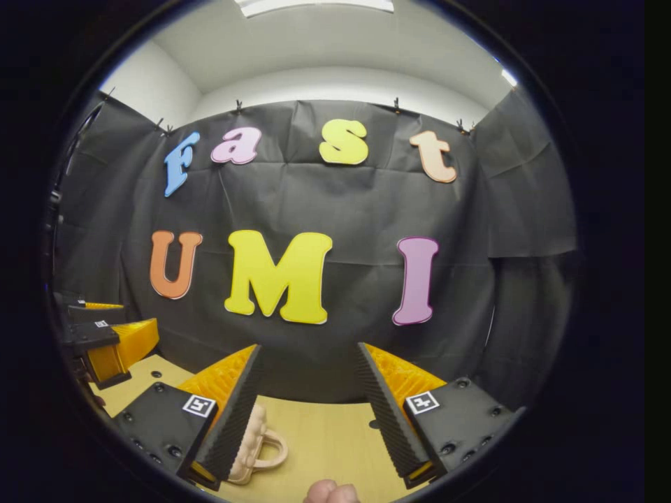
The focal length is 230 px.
Do you think pixel x=436, y=332 or pixel x=328, y=134 is closer to the camera? Reply in plain English.
Answer: The nearer one is pixel x=436, y=332.
Does pixel x=423, y=160 lie beyond 60 centimetres of the camera?
Answer: yes
What's the straight distance from pixel x=328, y=134 over to pixel x=427, y=197 in cm? Roughly is fine. Reply in plain English.
Answer: It's about 47 centimetres.
